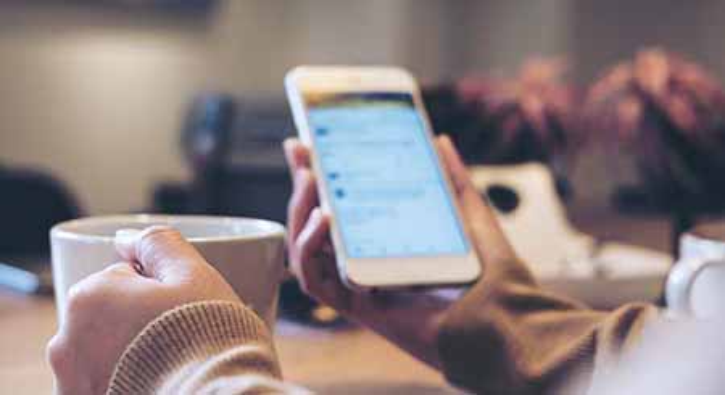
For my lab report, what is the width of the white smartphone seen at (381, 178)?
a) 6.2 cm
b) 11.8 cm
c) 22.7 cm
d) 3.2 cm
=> a
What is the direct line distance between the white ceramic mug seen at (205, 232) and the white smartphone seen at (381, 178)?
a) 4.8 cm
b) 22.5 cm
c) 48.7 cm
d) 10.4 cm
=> d
